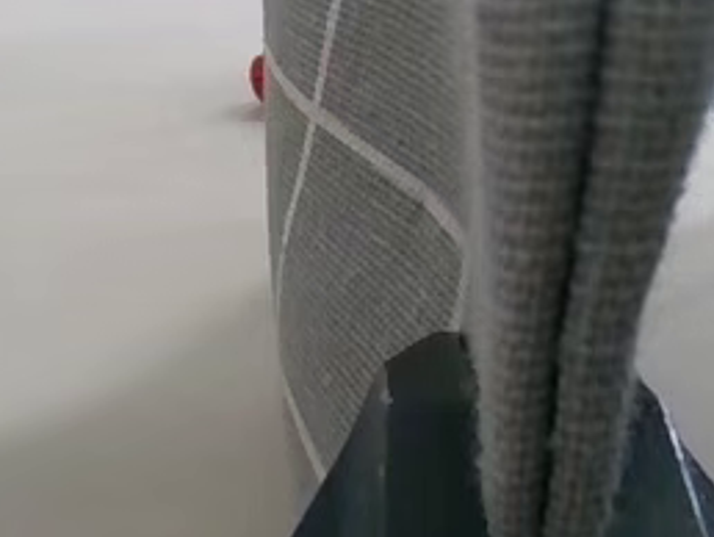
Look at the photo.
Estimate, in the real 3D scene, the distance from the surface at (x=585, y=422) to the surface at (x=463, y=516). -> The segment joining the surface at (x=585, y=422) and the surface at (x=463, y=516) has a length of 0.010 meters.
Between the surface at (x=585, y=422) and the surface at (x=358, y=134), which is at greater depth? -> Measured from the camera, the farther of the surface at (x=585, y=422) and the surface at (x=358, y=134) is the surface at (x=358, y=134).
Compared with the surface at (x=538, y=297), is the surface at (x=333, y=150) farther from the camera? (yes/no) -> Yes
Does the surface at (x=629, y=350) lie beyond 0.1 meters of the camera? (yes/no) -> No
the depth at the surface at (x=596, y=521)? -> The distance from the camera to the surface at (x=596, y=521) is 0.062 meters.
